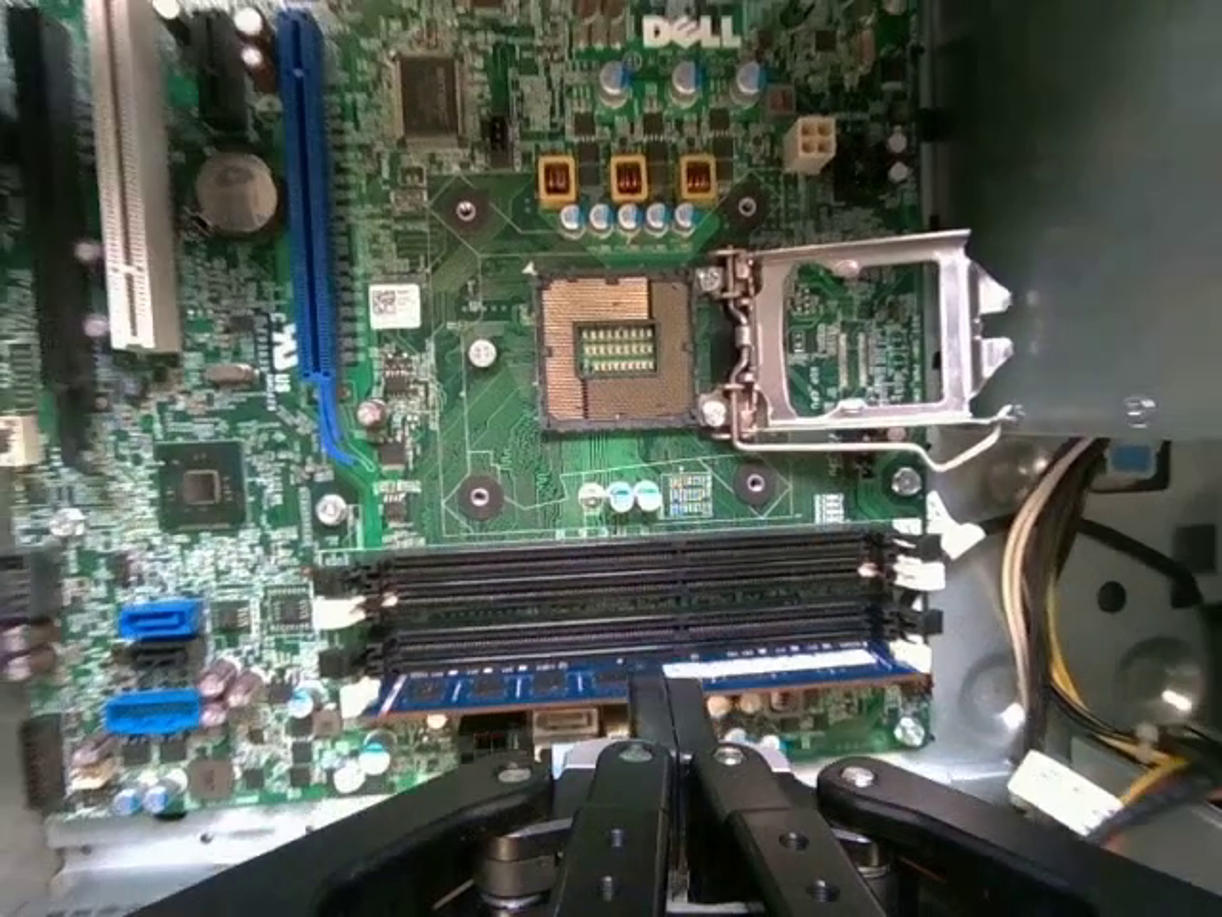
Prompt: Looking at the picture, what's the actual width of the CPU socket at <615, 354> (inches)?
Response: Around 1.6 in

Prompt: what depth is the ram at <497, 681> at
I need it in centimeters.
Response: Around 19.1 cm

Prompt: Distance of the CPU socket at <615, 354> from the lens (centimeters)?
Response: Around 20.1 cm

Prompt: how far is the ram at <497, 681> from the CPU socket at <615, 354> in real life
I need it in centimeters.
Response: Around 9.0 cm

